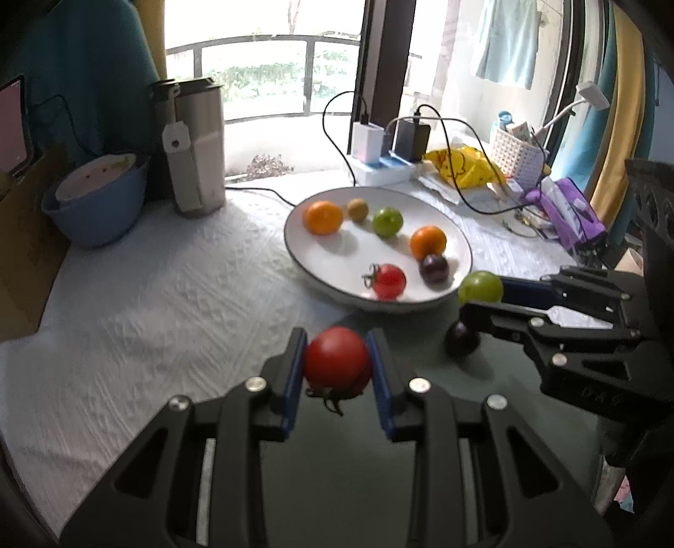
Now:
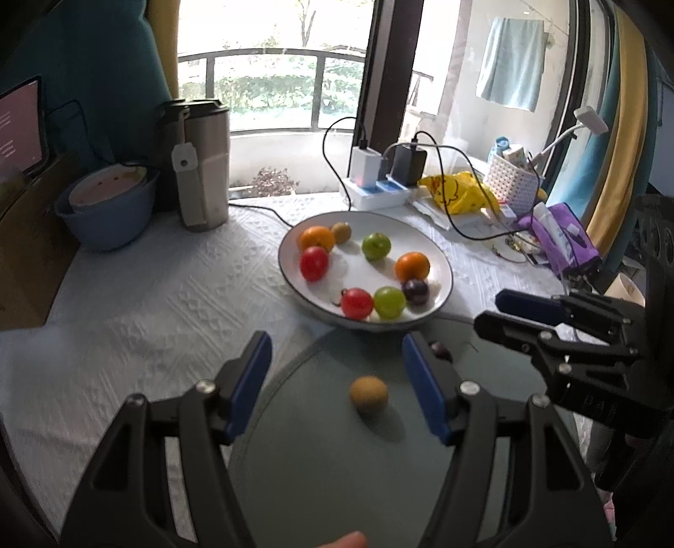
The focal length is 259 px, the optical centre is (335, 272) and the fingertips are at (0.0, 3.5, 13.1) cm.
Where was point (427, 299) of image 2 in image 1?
[447, 275]
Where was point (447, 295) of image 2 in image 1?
[467, 270]
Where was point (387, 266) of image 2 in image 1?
[401, 242]
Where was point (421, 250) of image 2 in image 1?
[436, 223]
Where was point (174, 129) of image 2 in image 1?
[164, 108]
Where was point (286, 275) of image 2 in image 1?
[295, 256]
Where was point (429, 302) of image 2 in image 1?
[449, 278]
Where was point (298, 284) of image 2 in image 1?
[309, 266]
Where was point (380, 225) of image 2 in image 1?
[388, 200]
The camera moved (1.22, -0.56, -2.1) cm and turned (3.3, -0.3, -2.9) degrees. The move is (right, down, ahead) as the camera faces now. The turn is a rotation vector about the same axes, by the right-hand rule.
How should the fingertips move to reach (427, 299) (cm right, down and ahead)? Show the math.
Match in image 1: (447, 275)
Lens distortion: too large to triangulate
Depth by eye: about 23.2 cm
Right of the camera: about 8.8 cm
Down from the camera: about 2.6 cm
From the fingertips = (right, down, depth) - fingertips = (8.8, 2.6, 23.2) - (0.0, 3.5, 13.1) = (8.8, -0.9, 10.1) cm
Between the fingers? no
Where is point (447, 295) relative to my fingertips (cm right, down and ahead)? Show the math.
Match in image 1: (467, 270)
Lens distortion: too large to triangulate
Depth by eye: about 22.1 cm
Right of the camera: about 10.3 cm
Down from the camera: about 2.1 cm
From the fingertips = (right, down, depth) - fingertips = (10.3, 2.1, 22.1) - (0.0, 3.5, 13.1) = (10.3, -1.4, 9.0) cm
Between the fingers? no
